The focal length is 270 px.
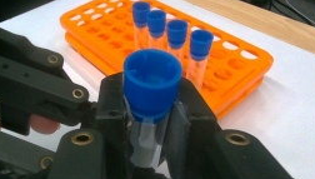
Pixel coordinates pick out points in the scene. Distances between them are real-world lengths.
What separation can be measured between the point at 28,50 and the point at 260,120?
0.807 feet

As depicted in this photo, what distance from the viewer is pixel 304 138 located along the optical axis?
11.11 inches

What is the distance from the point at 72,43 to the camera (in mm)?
355

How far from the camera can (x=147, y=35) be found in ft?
0.787

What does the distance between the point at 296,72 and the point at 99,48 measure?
23.6cm

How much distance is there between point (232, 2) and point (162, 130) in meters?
0.470

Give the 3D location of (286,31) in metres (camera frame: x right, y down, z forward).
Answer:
(0.195, -0.089, 0.446)

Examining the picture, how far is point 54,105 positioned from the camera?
0.390 feet

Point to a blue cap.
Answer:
[150, 83]

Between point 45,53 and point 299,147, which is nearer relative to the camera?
point 45,53

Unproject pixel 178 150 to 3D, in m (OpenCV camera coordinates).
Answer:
(0.006, 0.018, 0.083)

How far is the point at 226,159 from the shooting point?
66mm

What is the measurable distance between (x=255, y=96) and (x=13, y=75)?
0.887 feet

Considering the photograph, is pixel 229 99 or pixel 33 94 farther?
pixel 229 99

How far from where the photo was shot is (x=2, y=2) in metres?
0.871

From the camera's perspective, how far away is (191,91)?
0.093 meters

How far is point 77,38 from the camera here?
330 millimetres

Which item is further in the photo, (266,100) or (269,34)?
(269,34)
